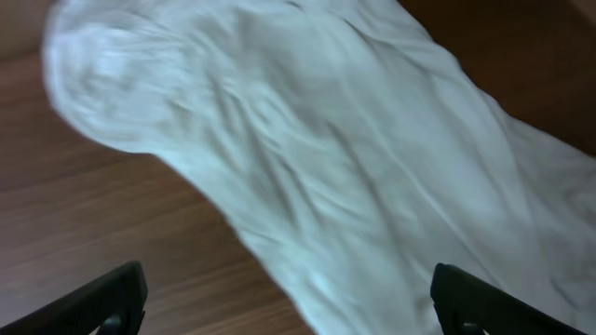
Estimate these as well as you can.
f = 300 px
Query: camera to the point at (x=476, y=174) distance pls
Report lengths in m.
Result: 0.196m
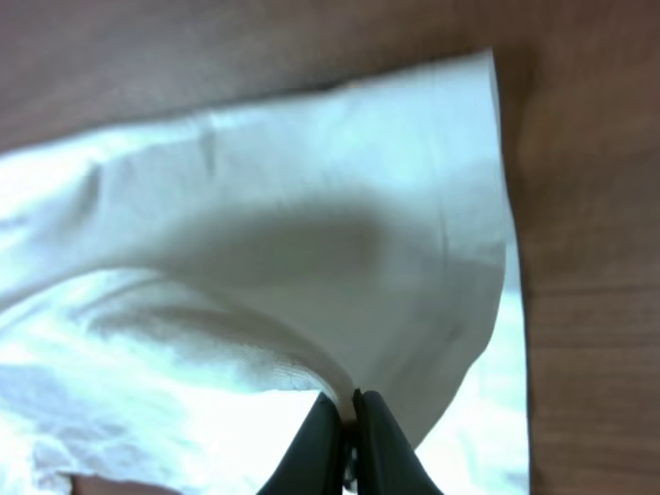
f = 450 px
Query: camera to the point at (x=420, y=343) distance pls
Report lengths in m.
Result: 0.212m
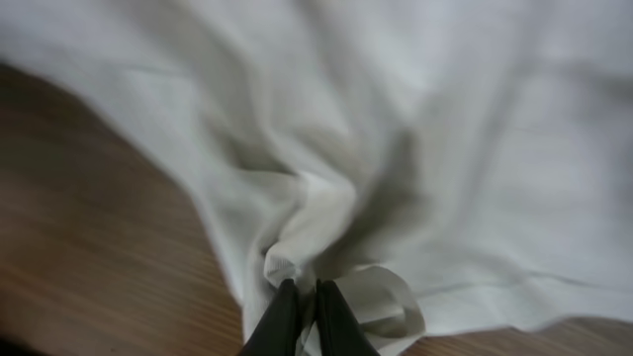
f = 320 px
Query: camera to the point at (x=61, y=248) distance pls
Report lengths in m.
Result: 0.197m
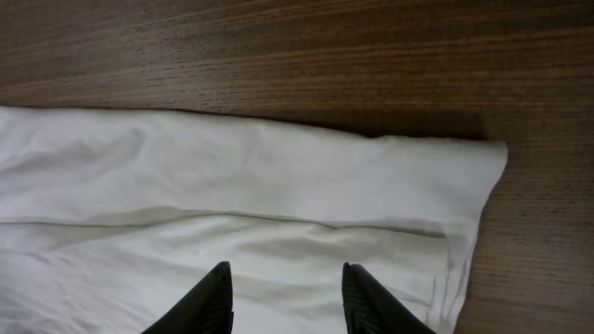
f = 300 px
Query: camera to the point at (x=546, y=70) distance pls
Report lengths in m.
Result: 0.129m
